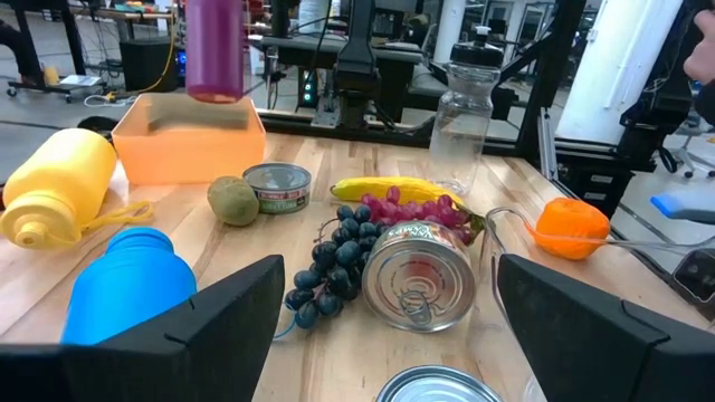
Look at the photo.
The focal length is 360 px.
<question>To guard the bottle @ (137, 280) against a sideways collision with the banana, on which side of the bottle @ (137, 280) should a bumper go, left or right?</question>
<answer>right</answer>
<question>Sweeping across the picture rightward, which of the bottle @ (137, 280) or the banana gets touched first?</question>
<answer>the bottle</answer>
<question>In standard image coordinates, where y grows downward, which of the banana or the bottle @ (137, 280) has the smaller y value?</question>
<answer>the banana</answer>
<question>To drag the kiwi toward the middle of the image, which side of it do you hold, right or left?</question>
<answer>right</answer>
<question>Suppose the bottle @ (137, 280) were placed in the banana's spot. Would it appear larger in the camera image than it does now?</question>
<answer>no</answer>
